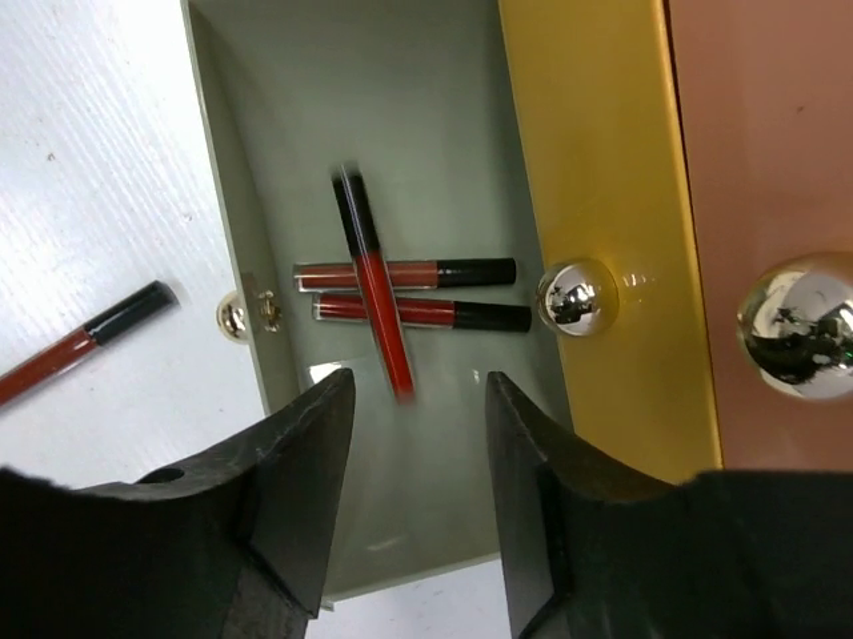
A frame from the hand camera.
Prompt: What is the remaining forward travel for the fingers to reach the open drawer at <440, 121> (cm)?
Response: 13 centimetres

